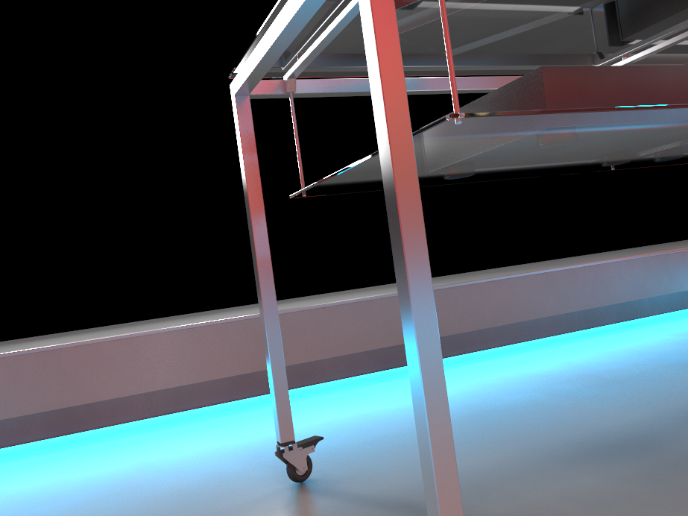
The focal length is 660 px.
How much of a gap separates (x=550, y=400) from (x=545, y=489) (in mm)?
534

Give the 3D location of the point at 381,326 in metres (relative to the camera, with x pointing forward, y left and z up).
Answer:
(1.92, -0.11, -0.20)

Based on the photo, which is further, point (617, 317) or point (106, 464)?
point (617, 317)

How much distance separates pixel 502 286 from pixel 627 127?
4.21 ft

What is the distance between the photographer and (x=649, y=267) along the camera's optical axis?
2.32 metres

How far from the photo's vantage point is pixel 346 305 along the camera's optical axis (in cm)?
189

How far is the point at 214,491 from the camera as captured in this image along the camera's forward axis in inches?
44.0

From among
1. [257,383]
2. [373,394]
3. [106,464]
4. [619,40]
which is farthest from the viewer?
[257,383]

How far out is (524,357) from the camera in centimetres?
202

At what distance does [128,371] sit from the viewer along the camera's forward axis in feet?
5.45

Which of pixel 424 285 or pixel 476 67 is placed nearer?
pixel 424 285

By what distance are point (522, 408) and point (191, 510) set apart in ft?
2.36

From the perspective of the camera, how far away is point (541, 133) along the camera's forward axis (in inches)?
31.1

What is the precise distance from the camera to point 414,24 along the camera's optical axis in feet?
3.17

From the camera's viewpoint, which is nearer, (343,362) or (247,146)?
(247,146)

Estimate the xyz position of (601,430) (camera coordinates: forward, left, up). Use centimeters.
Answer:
(117, -46, -31)

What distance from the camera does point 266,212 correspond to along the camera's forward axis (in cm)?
265

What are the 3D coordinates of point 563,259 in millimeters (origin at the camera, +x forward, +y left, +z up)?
(2951, -985, -8)

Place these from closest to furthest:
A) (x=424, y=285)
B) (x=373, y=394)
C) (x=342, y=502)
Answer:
(x=424, y=285), (x=342, y=502), (x=373, y=394)

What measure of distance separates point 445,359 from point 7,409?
4.25 feet

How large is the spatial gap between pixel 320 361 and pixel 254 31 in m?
1.41

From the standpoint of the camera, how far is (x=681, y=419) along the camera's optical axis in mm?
1168

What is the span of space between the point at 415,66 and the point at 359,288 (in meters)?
1.62
